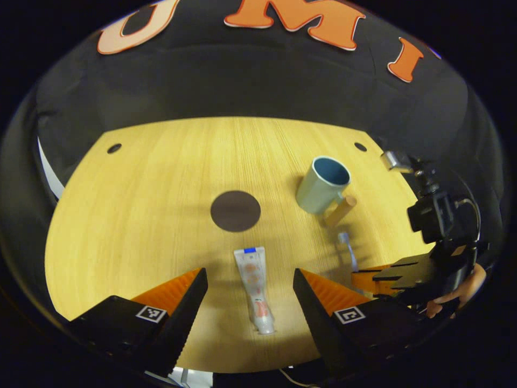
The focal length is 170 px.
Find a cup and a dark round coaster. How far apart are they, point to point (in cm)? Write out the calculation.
Cup: at (327, 193), depth ≈ 29.5 cm
Dark round coaster: at (236, 208), depth ≈ 35.0 cm
Offset in the image plane ≈ 17.4 cm
Depth offset = 35.0 - 29.5 = 5.5 cm
Total distance = √(offset in the image plane² + depth offset²) = √(17.4² + 5.5²) = 18.2 cm
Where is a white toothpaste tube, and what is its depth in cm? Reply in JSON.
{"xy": [252, 283], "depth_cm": 24.2}
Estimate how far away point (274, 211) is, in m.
0.356
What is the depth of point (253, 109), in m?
0.588
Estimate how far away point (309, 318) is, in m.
0.089
